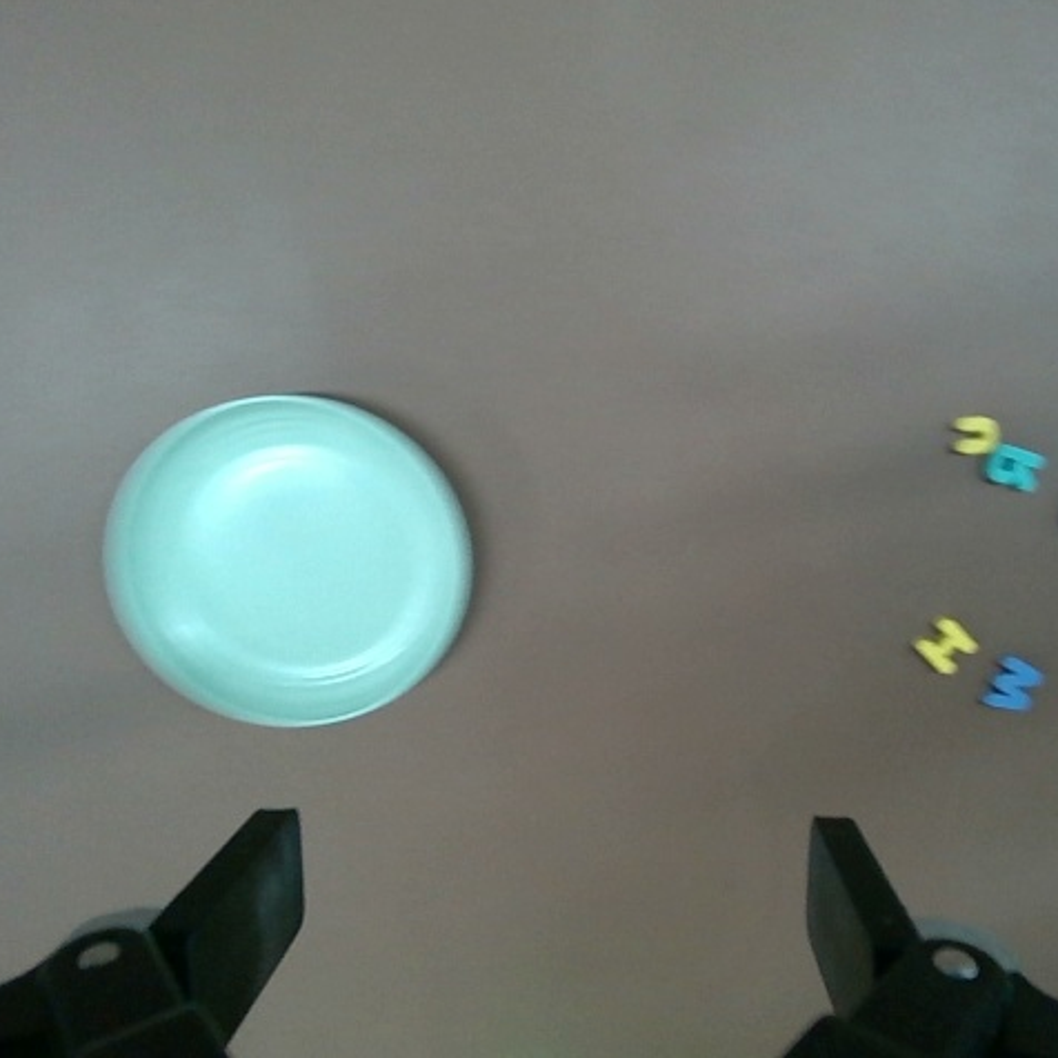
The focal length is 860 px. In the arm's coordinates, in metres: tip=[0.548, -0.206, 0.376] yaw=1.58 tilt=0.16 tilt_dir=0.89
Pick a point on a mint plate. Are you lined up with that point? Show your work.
Mint plate: pixel (292, 563)
Where the gripper would land: (516, 519)
Offset right in the image: about -0.136 m
Offset up in the image: about -0.021 m
Image right, in the arm's axes = (cos(yaw), sin(yaw)) = (cos(1.58), sin(1.58)) = (-0.009, 1.000)
Image up, in the arm's axes = (-sin(yaw), cos(yaw)) = (-1.000, -0.009)
Move = offset right * image right + offset up * image up = -0.136 * (-0.009, 1.000) + (-0.021) * (-1.000, -0.009) = (0.022, -0.136) m
New position = tip + move = (0.548, -0.206) + (0.022, -0.136) = (0.570, -0.342) m
Distance to move = sqrt(0.022^2 + (-0.136)^2) = 0.138 m
Lined up (within 0.02 m)? 0.138 >= 0.02, so no
